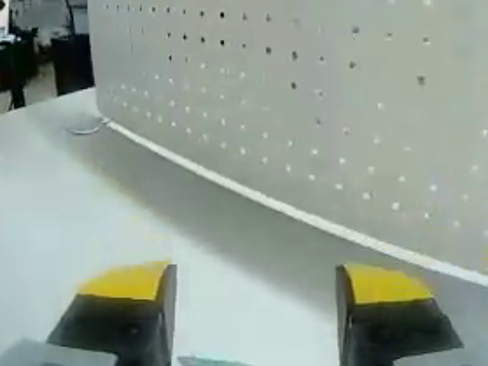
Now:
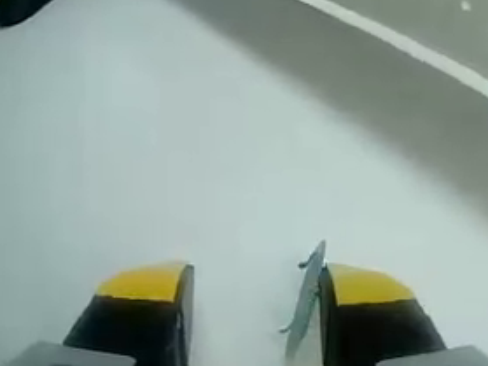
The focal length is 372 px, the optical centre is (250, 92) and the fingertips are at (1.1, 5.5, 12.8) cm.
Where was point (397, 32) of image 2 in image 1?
[254, 190]
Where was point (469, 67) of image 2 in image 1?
[310, 213]
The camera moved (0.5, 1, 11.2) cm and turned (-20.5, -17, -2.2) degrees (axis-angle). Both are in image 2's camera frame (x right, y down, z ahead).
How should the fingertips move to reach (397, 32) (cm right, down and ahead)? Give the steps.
Match in image 1: (254, 190)
Lens distortion: too large to triangulate
Depth ≈ 24.6 cm
Right of the camera ≈ 10.5 cm
Down from the camera ≈ -4.3 cm
From the fingertips = (right, down, depth) - fingertips = (10.5, -4.3, 24.6) - (1.1, 5.5, 12.8) = (9.4, -9.8, 11.8) cm
Between the fingers? no
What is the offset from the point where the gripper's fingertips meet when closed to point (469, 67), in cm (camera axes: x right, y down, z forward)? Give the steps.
Match in image 1: (310, 213)
Lens distortion: too large to triangulate
Depth ≈ 20.4 cm
Right of the camera ≈ 13.8 cm
Down from the camera ≈ -1.6 cm
From the fingertips = (right, down, depth) - fingertips = (13.8, -1.6, 20.4) - (1.1, 5.5, 12.8) = (12.7, -7.1, 7.6) cm
Between the fingers? no
